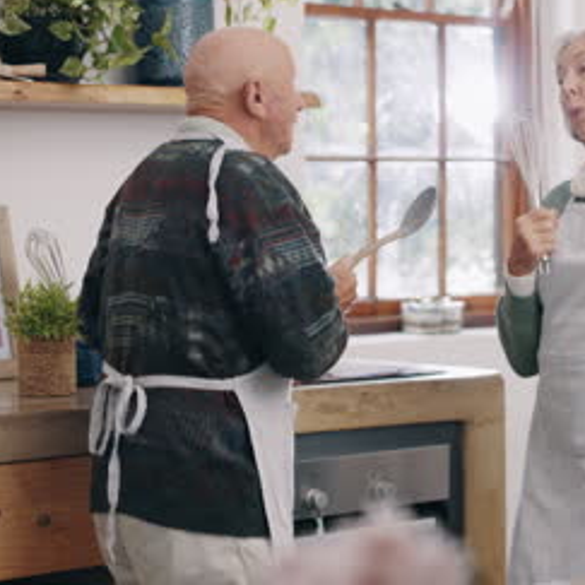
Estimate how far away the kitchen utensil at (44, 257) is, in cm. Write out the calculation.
Edge pixels: (37, 227), (52, 284)
Actual span ≈ 12.1 cm
Span in the image = √((52 − 37)² + (284 − 227)²) = 59 px
Focal length ≈ 1410 px
Depth = focal length × actual span ÷ span in the image = 1410 × 12.1 ÷ 59 = 289.2 cm
